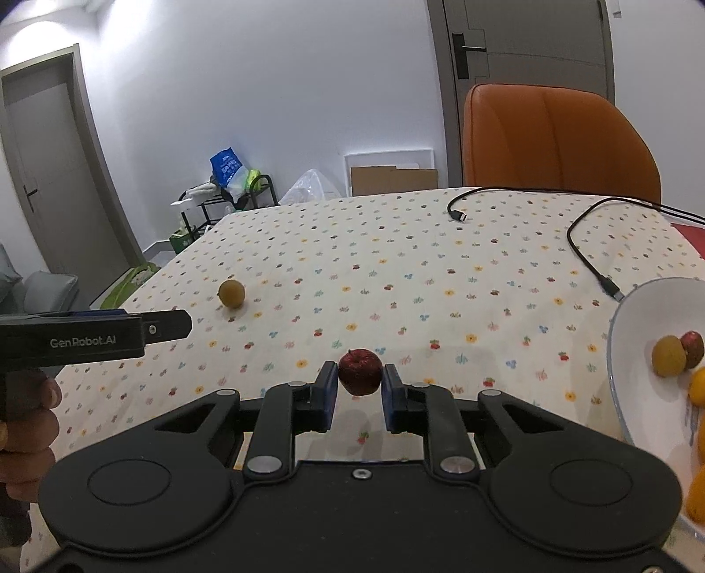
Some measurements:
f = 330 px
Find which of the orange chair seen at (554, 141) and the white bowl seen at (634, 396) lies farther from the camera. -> the orange chair
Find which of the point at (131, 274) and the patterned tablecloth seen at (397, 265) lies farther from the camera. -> the point at (131, 274)
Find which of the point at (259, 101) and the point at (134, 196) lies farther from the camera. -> the point at (134, 196)
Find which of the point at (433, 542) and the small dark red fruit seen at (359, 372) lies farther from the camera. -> the small dark red fruit seen at (359, 372)
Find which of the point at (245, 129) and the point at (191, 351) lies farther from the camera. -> the point at (245, 129)
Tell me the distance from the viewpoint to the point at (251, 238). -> 42.0 cm
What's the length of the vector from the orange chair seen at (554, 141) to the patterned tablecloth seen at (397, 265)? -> 46.8 cm
